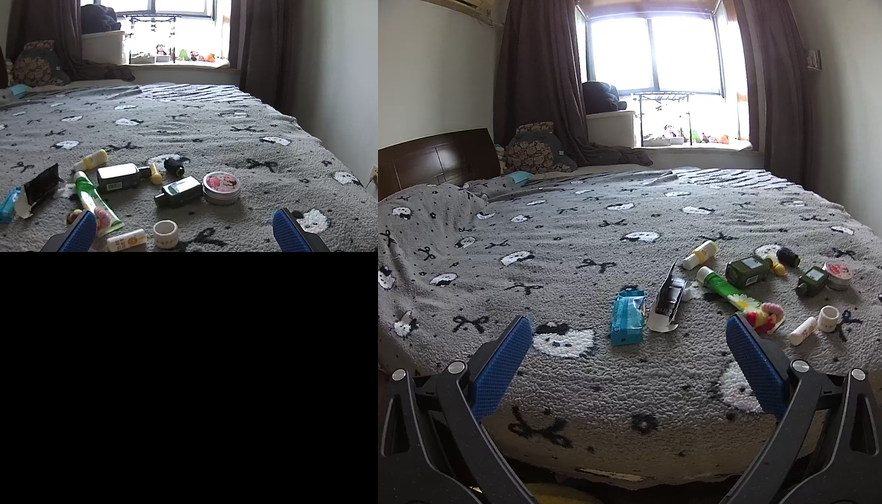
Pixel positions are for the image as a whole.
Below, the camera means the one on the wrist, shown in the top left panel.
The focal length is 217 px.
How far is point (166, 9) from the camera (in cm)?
208.2
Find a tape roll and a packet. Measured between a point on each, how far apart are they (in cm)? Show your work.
Tape roll: pixel (165, 233), depth ≈ 28.2 cm
Packet: pixel (7, 204), depth ≈ 28.4 cm
Gap across the image ≈ 29.0 cm
Depth gap = 28.4 − 28.2 = 0.2 cm
Distance = √(gap across the image² + depth gap²) = √(29.0² + 0.2²) = 29.0 cm
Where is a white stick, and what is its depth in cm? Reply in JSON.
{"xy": [127, 240], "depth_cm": 26.0}
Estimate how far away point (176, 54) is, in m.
2.29
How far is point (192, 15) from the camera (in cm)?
211.3
